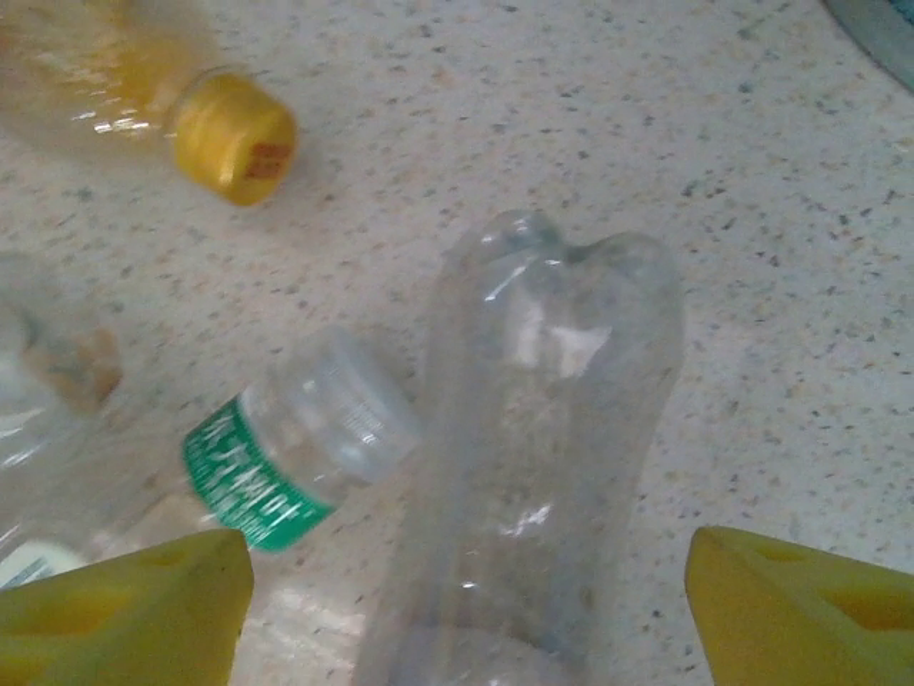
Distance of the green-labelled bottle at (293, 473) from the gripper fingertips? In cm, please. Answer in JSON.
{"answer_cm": 5.3}

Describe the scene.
Several clear plastic bottles lie on a pale speckled surface, including one with a yellow cap and one with a green band near its clear cap. A larger clear bottle lies with its lobed base pointing away, between two yellow gripper fingers at the bottom of the view. Part of a grey, curved-edged object shows in the top right corner.

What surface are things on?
A pale, speckled surface

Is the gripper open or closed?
Open

